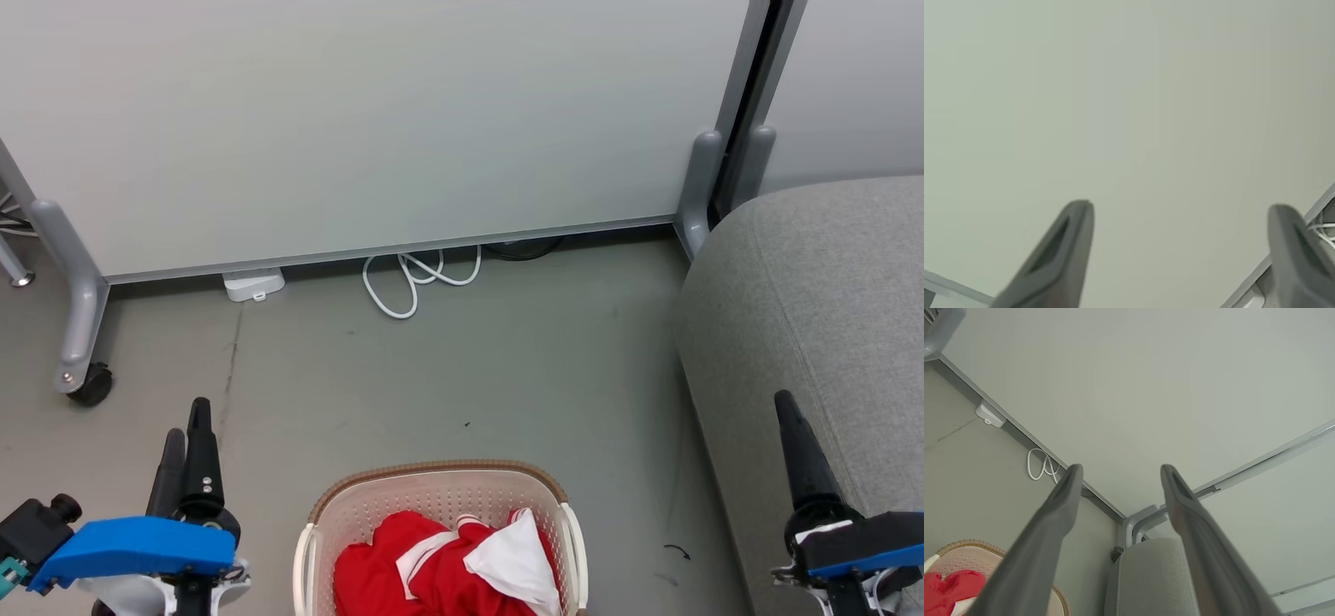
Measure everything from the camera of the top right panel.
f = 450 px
Give me the range from the camera to the point at 1184,147.
Around 77.7 cm.
From this vantage point, how far off is the point at 1166,182?
81.3 cm, roughly.
Give me the depth of the point at 1048,75.
Estimated at 74.2 cm.
Taking the point at 1040,5 as the closer one, how much farther is the point at 1255,276?
About 19.6 cm further away.
Report the depth value at the point at 1078,108.
Somewhere near 76.3 cm.
